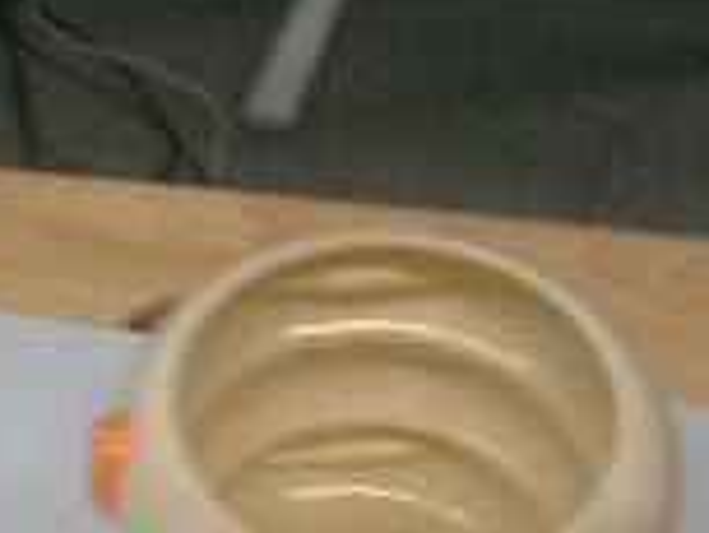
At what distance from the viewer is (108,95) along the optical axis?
1.572 metres

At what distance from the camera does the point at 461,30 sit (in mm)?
1698

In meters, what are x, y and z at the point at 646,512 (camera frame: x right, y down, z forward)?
(0.047, 0.041, 0.174)

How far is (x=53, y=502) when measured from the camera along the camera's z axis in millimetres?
276

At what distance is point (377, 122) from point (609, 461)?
4.456 ft

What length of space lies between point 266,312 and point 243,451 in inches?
1.54

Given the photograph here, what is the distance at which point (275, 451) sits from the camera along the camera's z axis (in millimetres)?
244

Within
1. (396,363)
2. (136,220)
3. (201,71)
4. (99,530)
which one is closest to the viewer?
(396,363)

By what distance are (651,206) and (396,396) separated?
1.219 m

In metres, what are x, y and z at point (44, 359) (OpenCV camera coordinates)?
(-0.101, 0.030, 0.316)

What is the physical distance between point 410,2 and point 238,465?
1.601 m

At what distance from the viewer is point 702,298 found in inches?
14.70

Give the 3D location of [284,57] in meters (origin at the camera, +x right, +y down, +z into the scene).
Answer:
(-0.113, -0.317, 1.577)

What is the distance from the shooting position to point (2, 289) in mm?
367

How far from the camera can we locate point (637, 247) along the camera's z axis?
0.393 m

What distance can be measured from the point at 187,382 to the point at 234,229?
20.2 cm

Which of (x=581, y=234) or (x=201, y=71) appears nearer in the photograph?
(x=581, y=234)

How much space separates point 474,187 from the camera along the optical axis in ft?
4.650

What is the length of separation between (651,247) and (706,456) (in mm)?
110

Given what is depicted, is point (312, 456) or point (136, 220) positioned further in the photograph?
point (136, 220)

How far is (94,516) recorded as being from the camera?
0.899 ft

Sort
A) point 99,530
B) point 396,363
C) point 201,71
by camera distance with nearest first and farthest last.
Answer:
point 396,363, point 99,530, point 201,71
